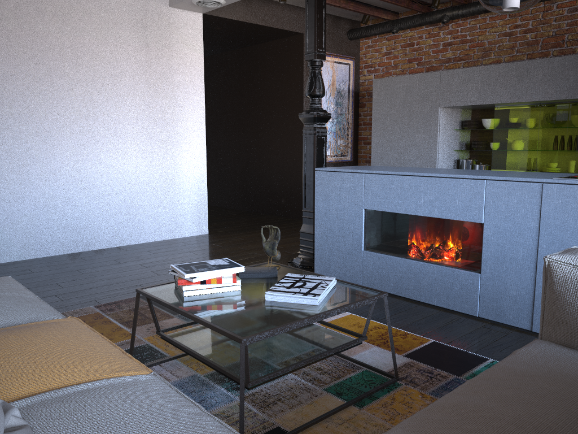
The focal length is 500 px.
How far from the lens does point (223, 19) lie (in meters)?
5.68

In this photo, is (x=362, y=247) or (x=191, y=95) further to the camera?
(x=191, y=95)

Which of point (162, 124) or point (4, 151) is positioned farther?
point (162, 124)

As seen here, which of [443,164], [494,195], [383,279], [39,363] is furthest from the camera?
[443,164]

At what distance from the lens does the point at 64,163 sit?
463 cm

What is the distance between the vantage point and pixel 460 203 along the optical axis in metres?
2.96

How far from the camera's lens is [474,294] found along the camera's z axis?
294 cm

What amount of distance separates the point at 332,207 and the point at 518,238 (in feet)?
4.52

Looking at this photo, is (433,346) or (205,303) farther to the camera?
(433,346)

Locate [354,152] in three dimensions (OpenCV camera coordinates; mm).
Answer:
(961, -983, 7313)

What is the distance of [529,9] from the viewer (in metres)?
5.39

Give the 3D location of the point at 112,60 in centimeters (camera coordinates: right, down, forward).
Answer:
(-170, -153, 481)

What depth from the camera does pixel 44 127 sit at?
14.7 ft

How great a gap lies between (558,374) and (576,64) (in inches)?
158

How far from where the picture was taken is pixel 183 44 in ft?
17.4

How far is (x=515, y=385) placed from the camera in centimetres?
134

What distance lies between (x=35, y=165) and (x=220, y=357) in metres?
3.37

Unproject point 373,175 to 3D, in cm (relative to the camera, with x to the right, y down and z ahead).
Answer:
(58, -31, 341)

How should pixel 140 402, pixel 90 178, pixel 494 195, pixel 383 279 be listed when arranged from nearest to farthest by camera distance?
pixel 140 402 < pixel 494 195 < pixel 383 279 < pixel 90 178

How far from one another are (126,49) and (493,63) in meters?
4.03

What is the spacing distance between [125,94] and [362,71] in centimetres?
358

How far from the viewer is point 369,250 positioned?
3.53 metres

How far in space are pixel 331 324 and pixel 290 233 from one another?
354cm
